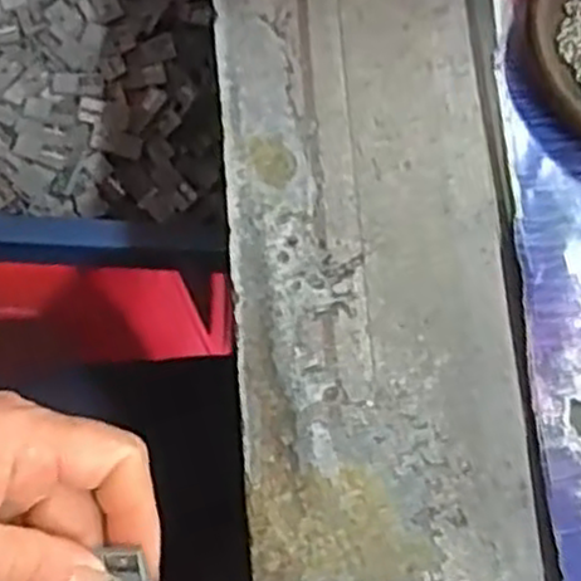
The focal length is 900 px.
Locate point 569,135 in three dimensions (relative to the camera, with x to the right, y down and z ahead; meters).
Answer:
(0.107, -0.058, 0.361)

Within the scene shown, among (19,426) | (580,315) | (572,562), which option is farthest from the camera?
(580,315)

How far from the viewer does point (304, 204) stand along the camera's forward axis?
35.1cm

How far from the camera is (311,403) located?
0.322 metres

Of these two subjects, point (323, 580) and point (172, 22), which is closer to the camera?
point (323, 580)

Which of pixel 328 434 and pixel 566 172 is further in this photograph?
pixel 566 172

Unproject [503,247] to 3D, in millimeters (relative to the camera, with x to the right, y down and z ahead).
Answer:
(79, -15, 345)

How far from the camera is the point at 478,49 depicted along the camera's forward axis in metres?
0.375

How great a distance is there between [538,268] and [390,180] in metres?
0.065

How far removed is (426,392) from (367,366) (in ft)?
0.076

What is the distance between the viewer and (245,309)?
335mm

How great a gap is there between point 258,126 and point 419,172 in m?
0.065

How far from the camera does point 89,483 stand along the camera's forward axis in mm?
282

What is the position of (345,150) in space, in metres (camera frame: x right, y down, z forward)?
(0.021, -0.053, 0.361)

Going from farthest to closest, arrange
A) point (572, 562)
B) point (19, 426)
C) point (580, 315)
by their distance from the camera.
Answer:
point (580, 315), point (572, 562), point (19, 426)

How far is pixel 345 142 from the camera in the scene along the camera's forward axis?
0.362 metres

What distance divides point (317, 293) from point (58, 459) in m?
0.117

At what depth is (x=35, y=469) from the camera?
0.883 feet

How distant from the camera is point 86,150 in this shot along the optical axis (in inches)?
19.92

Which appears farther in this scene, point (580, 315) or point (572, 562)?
point (580, 315)

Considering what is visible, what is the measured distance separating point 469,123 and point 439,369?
102 millimetres

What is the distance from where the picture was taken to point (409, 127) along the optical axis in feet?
1.199

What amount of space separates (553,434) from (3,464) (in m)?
0.185
